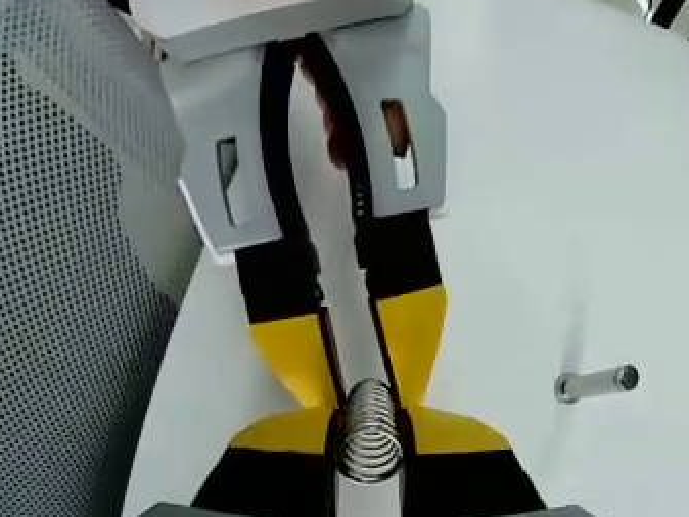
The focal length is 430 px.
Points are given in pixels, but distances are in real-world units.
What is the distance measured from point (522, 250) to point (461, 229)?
1.48 inches

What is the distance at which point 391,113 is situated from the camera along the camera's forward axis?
125 millimetres

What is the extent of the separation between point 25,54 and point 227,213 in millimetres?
126

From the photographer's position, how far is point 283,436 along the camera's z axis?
0.094 meters

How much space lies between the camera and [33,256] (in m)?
0.166

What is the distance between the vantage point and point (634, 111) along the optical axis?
0.888 ft

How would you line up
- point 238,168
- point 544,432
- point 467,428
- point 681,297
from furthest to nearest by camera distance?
1. point 681,297
2. point 544,432
3. point 238,168
4. point 467,428

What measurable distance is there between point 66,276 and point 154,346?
8.0 cm

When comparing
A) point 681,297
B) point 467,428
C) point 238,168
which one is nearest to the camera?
point 467,428

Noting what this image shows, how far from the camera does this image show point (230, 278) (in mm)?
229

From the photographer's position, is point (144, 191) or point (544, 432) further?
point (144, 191)

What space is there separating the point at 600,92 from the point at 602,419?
0.239 meters

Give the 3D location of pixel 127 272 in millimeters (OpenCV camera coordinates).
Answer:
(-121, 10, 221)

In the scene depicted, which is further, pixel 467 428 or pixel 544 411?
pixel 544 411

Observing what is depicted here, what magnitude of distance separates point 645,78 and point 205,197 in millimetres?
368

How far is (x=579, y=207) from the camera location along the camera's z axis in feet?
0.788

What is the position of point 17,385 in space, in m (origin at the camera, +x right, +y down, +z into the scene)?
(-0.158, 0.065, 0.159)

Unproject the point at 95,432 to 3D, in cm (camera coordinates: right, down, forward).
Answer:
(-14.2, 10.2, 20.4)

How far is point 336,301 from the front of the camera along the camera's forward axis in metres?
0.223

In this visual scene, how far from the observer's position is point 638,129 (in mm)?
264

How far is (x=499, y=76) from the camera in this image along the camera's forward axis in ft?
0.918

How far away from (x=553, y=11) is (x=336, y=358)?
0.364m

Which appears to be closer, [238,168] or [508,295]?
[238,168]
